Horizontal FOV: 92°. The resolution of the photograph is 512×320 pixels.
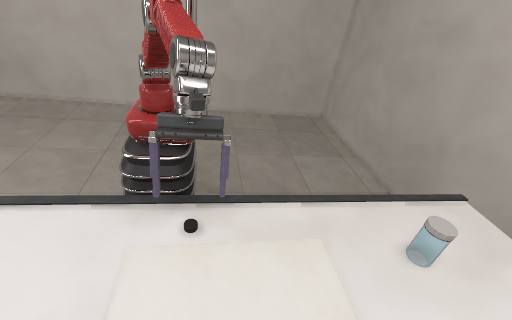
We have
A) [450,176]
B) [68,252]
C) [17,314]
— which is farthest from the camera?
[450,176]

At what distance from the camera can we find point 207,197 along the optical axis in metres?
0.705

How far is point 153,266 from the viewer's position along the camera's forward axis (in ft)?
1.694

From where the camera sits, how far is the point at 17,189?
5.739 feet

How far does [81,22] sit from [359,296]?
11.206 ft

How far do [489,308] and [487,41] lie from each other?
1748 mm

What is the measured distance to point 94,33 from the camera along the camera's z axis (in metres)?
2.692

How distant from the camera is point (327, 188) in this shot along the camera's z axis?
7.409 feet

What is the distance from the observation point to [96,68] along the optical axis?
2.883m

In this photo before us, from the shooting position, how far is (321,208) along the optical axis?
744mm

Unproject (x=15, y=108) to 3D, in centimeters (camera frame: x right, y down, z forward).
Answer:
(-261.1, -55.9, 269.5)

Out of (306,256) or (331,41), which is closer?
(306,256)

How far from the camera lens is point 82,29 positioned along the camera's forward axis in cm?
265.6

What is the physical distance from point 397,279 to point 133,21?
10.556ft

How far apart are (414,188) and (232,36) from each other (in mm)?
2477

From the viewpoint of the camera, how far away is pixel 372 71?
262.7 cm

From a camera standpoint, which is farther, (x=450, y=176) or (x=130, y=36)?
(x=130, y=36)

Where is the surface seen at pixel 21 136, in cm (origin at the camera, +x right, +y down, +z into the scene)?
(-215.6, -21.6, 228.2)

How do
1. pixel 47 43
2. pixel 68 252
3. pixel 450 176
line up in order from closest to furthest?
pixel 68 252 → pixel 450 176 → pixel 47 43

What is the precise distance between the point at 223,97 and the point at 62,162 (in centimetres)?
191.7

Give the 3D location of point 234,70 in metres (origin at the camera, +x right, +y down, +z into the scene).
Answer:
(-0.272, -1.132, 3.140)

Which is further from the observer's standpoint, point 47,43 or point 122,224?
point 47,43

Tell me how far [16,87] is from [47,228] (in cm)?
339.5
